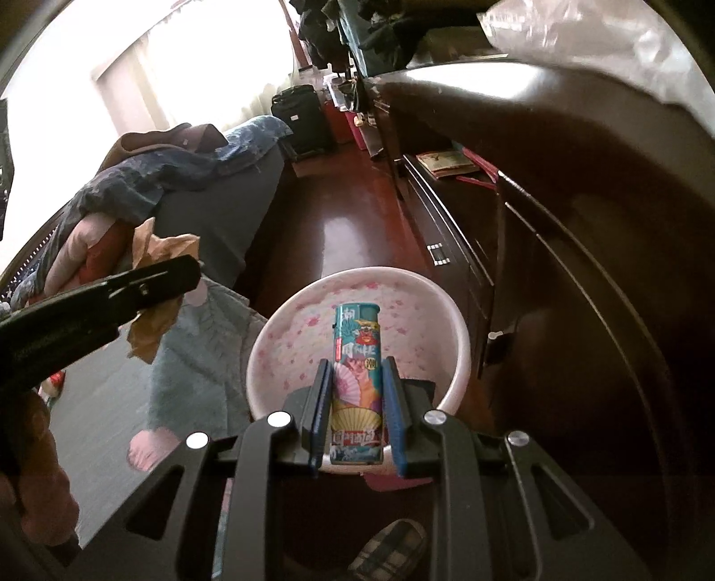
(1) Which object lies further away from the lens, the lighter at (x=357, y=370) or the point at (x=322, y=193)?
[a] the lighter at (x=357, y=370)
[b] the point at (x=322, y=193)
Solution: b
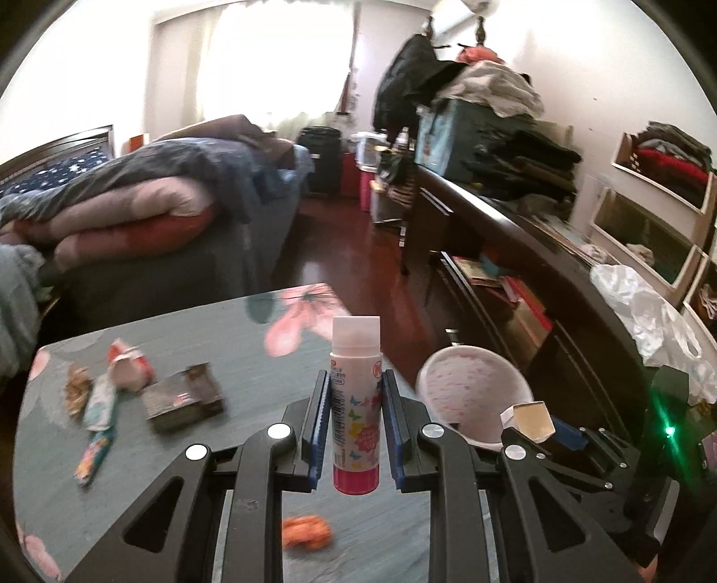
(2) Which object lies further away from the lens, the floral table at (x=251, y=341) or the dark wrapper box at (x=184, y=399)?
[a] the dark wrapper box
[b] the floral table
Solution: b
